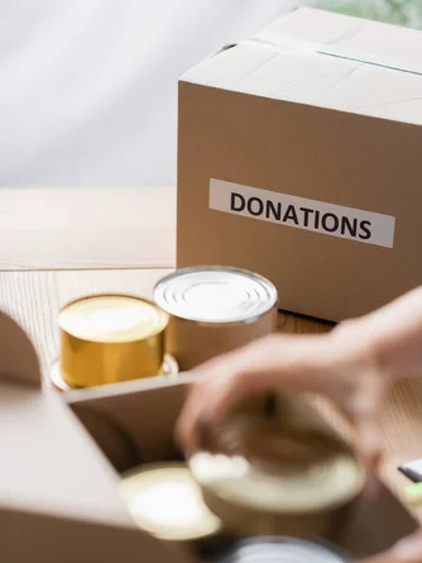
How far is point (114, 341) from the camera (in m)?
1.408
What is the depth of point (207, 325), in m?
1.463
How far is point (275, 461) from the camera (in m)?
1.151
